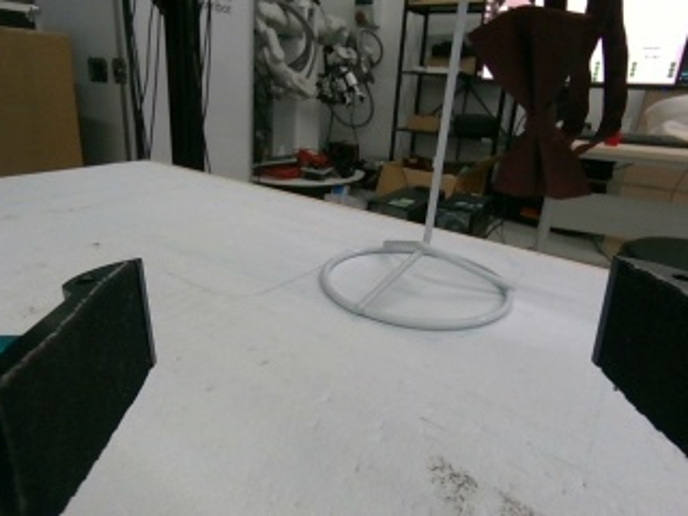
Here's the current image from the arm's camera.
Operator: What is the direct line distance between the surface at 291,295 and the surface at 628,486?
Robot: 0.21 metres
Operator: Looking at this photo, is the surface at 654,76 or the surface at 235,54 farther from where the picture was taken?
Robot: the surface at 235,54
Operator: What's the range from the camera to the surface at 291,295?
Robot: 0.32 metres
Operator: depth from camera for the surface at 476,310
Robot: 0.32 metres
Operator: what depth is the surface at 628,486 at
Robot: 0.18 metres
